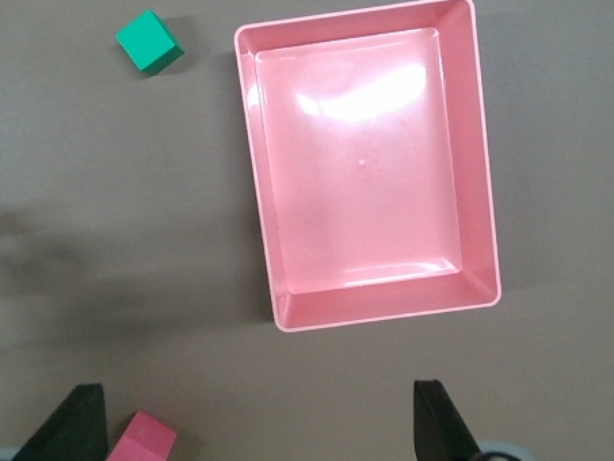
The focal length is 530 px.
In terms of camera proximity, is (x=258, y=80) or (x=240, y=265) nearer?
(x=258, y=80)

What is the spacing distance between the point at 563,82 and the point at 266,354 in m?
0.490

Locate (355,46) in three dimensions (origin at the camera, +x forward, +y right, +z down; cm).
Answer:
(60.2, 5.7, -21.5)

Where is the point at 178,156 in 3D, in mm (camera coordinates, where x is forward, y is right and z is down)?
(629, -156, -90)

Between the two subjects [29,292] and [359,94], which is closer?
[359,94]

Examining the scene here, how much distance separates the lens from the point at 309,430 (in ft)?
2.283

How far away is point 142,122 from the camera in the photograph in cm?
62.1

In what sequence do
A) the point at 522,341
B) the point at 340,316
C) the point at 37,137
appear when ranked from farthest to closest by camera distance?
the point at 522,341 > the point at 37,137 > the point at 340,316

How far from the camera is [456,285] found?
620mm

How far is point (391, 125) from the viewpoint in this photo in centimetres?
62.0

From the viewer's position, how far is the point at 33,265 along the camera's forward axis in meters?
0.653

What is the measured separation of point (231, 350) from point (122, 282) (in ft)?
0.530

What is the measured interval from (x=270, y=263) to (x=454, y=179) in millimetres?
244

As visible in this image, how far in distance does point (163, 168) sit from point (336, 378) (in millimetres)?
343

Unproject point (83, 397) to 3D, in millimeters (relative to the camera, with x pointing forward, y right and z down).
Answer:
(140, -59, 44)

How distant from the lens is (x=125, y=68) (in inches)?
23.96

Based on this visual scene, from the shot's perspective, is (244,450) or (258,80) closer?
(258,80)

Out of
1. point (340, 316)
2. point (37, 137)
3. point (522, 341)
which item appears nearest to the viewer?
point (340, 316)

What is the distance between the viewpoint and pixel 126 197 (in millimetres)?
638

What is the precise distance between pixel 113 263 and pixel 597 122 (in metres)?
0.613

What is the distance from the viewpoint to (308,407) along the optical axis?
69.0 cm

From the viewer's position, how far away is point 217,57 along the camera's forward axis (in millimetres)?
607

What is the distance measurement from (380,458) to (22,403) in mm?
474
